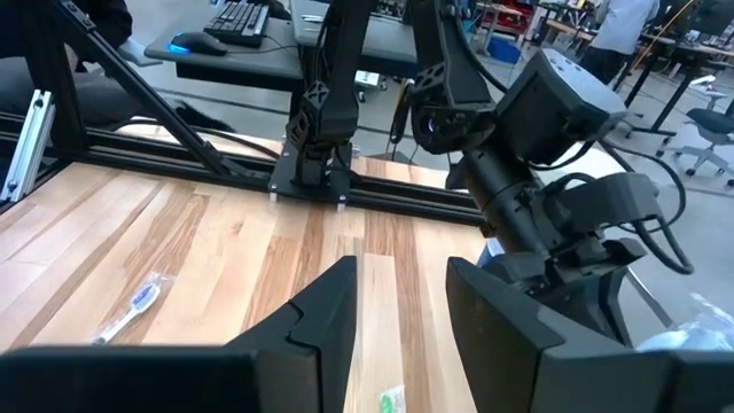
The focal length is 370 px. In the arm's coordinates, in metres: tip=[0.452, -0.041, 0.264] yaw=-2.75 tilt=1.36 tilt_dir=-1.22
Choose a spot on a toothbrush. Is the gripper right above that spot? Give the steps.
Toothbrush: at (146, 297)
Where the gripper would land: below the picture
Offset right in the picture ≈ -0.194 m
Offset up in the picture ≈ 0.186 m
Picture right, in the arm's axes = (cos(yaw), sin(yaw)) = (cos(-2.75), sin(-2.75)) = (-0.924, -0.382)
Picture up, in the arm's axes = (-sin(yaw), cos(yaw)) = (0.382, -0.924)
Move = offset right · picture right + offset up · picture up = -0.194 · (-0.924, -0.382) + 0.186 · (0.382, -0.924) = (0.250, -0.098) m
New position = tip + move = (0.452, -0.041) + (0.250, -0.098) = (0.702, -0.139) m
Length of the move = √(0.250² + (-0.098)²) = 0.269 m
Lined up (within 0.02 m)? 0.269 ≥ 0.02, so no
